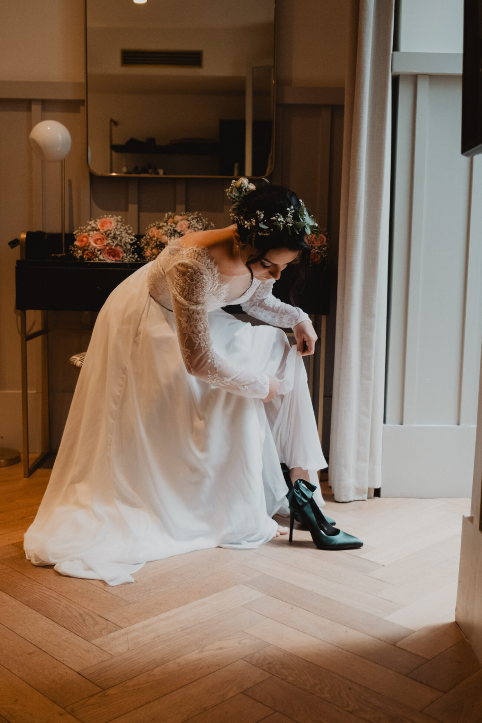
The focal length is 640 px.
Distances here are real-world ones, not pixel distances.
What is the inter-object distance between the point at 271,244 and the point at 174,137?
4.75 ft

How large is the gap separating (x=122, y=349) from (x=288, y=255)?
0.65m

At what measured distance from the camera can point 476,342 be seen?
2.67 metres

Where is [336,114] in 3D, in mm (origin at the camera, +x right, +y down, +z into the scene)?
(468, -1218, 3127)

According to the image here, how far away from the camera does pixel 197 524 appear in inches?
84.7

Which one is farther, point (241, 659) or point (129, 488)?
point (129, 488)

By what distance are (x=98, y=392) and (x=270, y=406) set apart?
2.07ft

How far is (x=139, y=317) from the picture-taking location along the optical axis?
7.22 ft

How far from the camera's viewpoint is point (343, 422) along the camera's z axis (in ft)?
8.59

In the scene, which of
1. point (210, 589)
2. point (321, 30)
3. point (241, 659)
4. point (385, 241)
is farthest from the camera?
point (321, 30)

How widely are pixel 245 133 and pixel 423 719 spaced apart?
8.50ft

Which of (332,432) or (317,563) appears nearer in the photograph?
(317,563)

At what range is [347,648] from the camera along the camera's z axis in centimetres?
154

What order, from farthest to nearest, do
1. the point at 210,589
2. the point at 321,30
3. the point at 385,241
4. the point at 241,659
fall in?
1. the point at 321,30
2. the point at 385,241
3. the point at 210,589
4. the point at 241,659

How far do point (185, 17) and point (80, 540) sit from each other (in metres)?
2.45

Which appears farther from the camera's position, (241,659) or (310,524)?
(310,524)

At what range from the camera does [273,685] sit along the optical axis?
54.8 inches

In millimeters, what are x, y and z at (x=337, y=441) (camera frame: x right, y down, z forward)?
(402, 333, 2639)

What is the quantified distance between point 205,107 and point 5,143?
101 centimetres

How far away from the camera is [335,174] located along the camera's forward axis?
3150mm

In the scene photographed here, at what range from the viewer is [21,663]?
4.82 ft

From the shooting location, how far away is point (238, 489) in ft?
6.99

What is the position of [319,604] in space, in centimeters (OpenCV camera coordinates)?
(22, 67, 176)
